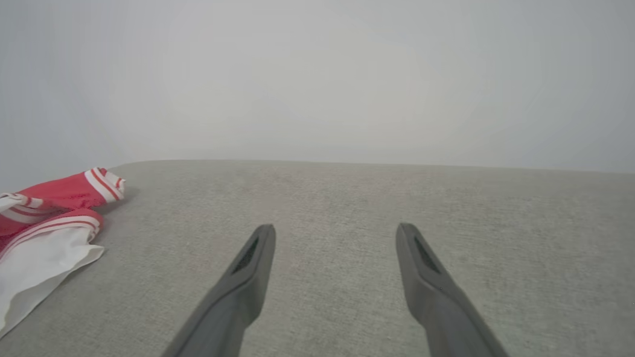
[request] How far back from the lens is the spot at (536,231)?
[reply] 210 mm
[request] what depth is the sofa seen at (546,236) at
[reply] 203 mm
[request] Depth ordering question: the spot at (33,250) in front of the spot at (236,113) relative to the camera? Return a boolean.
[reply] True
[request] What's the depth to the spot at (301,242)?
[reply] 245 mm
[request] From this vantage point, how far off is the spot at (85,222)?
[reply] 312 mm
